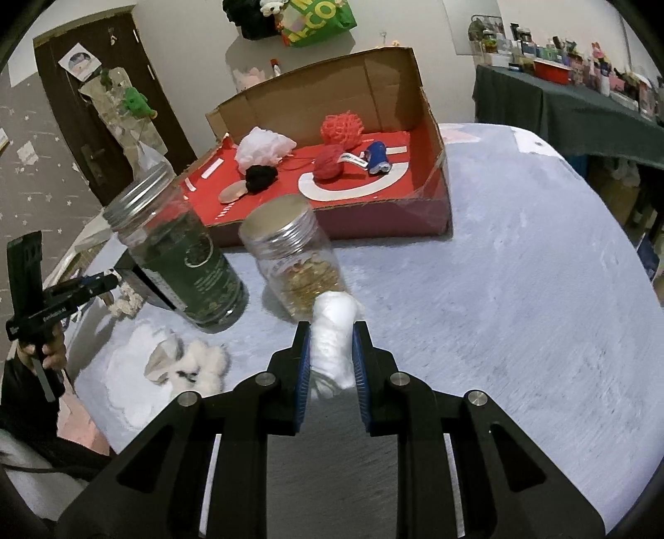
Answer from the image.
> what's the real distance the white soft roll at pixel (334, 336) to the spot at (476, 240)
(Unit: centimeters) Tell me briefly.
Around 13.7cm, point to point.
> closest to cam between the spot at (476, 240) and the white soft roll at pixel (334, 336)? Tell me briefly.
Going with the white soft roll at pixel (334, 336).
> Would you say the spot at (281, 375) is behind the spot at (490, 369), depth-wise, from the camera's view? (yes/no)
No
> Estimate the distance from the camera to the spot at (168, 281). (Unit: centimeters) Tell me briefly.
Estimated at 14.6cm.
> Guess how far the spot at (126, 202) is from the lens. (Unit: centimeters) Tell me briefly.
Around 10.9cm.
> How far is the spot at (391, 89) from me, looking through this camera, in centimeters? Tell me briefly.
Around 30.7cm.
